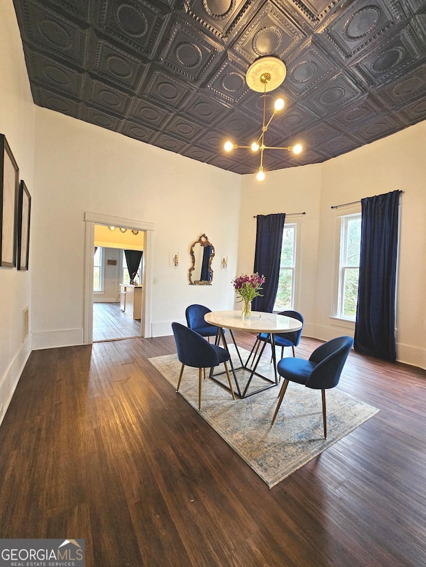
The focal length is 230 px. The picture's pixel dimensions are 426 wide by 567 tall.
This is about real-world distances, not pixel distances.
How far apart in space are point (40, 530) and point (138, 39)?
156 inches

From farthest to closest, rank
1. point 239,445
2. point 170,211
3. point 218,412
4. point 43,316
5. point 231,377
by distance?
point 170,211 > point 43,316 > point 231,377 > point 218,412 > point 239,445

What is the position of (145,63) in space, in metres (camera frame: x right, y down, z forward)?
(-0.77, -2.52, 2.65)

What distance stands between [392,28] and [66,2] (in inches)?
119

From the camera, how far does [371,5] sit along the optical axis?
203 centimetres

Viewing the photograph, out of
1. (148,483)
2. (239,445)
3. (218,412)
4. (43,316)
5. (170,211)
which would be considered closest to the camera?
(148,483)

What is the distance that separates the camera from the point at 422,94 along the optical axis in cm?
300

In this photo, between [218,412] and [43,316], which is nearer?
[218,412]

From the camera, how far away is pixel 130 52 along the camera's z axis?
99.3 inches

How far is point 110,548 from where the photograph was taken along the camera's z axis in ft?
3.59

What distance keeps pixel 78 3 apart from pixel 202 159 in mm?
3063

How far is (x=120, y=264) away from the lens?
975 cm

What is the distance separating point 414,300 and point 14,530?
194 inches

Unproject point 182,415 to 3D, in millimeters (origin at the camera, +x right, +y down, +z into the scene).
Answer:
(-283, 1231, 2164)

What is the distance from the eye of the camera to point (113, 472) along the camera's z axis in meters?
1.51

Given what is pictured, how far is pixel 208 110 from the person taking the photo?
11.2ft

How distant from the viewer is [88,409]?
7.20 feet

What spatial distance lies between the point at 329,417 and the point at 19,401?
9.77 feet

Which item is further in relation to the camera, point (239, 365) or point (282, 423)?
point (239, 365)

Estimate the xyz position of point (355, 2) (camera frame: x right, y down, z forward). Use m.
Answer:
(1.23, -2.44, 2.01)

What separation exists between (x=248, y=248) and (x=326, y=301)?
6.97ft

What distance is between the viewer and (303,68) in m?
2.63
